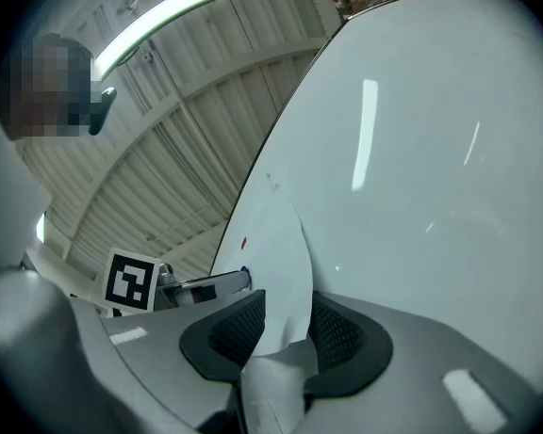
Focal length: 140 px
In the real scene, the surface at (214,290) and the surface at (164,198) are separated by 70.5 inches, point to point.
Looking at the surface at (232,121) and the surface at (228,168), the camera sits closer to the surface at (232,121).
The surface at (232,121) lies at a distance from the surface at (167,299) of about 58.0 inches.
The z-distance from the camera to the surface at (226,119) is 45.8 inches.
